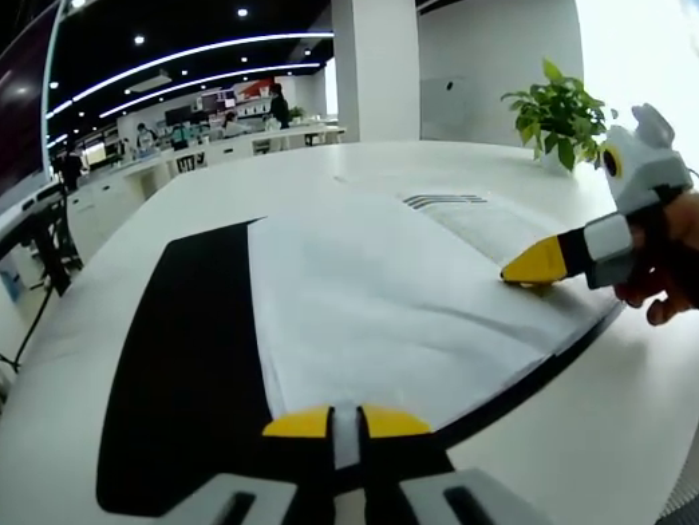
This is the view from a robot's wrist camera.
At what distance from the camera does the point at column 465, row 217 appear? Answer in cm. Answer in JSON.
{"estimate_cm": 29.4}
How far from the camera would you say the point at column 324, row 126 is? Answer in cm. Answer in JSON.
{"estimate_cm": 261.0}
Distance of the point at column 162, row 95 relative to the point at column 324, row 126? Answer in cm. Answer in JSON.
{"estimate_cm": 540.5}
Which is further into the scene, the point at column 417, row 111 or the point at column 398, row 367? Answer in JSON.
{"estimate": "point at column 417, row 111"}
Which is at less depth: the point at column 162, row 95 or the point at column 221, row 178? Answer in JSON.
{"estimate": "point at column 221, row 178"}
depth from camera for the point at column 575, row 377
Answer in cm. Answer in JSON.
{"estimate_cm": 11.8}
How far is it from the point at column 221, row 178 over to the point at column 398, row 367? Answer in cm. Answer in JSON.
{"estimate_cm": 66.3}
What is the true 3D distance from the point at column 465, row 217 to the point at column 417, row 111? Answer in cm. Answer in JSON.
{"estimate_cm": 302.3}
